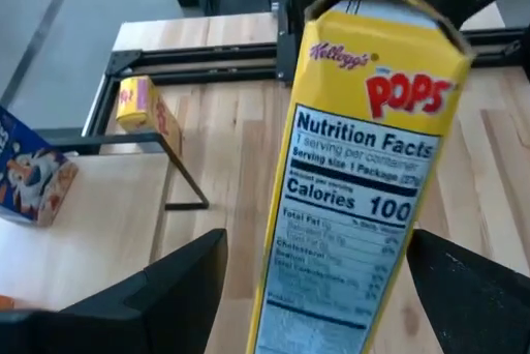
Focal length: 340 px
Q1. Suppose two copies of the small blue cardboard cereal box at <17, 174> slid sideways at the same speed in opposite directions. Which way, left or right, is the one that exits the photo last going?
1) left
2) right
A1. 2

Q2. If the camera pans steadily, which direction, right or left, makes the small blue cardboard cereal box at <17, 174> drop out of view soonest?
1) left
2) right
A2. 2

Q3. Measuring x from the photo's centre, increasing to the right, is the yellow cereal box at <386, 58>'s horizontal error negative or positive?
1) negative
2) positive
A3. 2

